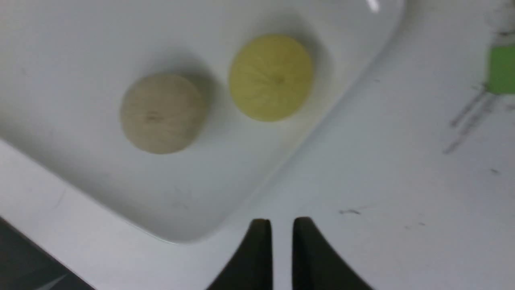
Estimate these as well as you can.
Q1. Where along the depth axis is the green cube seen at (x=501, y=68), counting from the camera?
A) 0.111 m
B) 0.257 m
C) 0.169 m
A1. B) 0.257 m

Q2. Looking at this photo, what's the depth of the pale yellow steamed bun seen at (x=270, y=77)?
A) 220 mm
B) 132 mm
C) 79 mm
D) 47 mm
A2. A) 220 mm

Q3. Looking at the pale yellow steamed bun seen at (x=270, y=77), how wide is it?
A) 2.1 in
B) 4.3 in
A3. A) 2.1 in

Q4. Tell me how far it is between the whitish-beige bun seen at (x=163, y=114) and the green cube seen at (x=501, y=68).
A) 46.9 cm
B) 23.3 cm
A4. B) 23.3 cm

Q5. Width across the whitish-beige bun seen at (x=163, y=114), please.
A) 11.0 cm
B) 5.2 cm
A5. B) 5.2 cm

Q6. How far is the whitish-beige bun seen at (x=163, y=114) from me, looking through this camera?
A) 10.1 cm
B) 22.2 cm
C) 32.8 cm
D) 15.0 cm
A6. B) 22.2 cm

